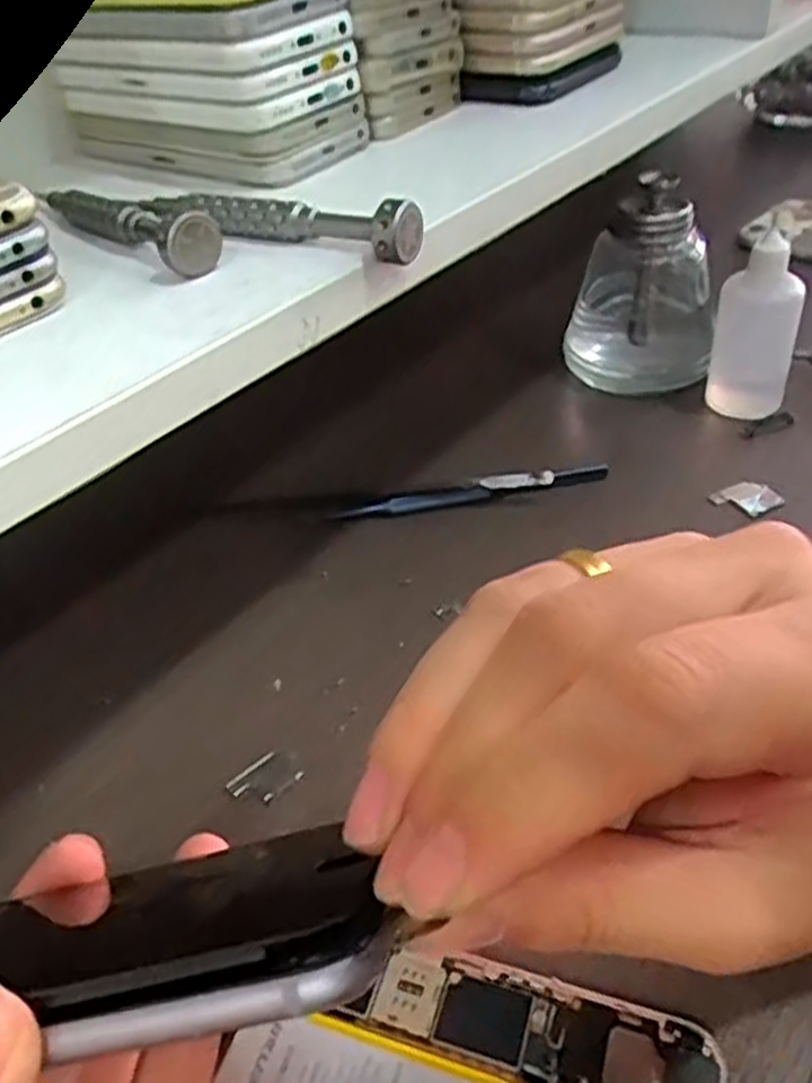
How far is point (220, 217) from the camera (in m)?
0.26
